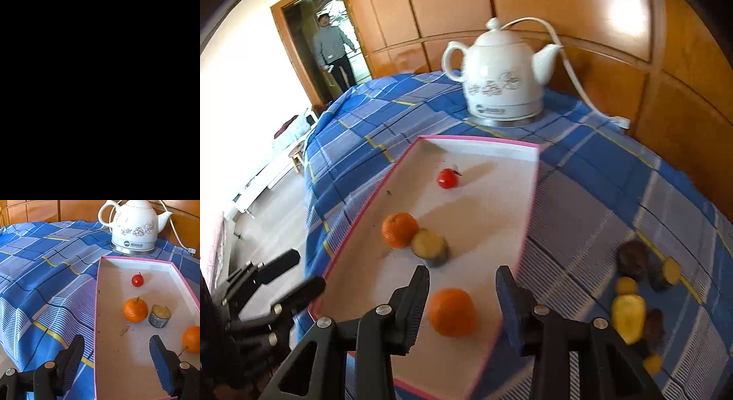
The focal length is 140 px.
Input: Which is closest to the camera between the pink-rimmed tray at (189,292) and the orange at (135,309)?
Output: The orange
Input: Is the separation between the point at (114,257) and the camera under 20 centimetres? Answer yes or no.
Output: No
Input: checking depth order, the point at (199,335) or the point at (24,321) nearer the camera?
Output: The point at (199,335)
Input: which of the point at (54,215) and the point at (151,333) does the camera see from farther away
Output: The point at (54,215)
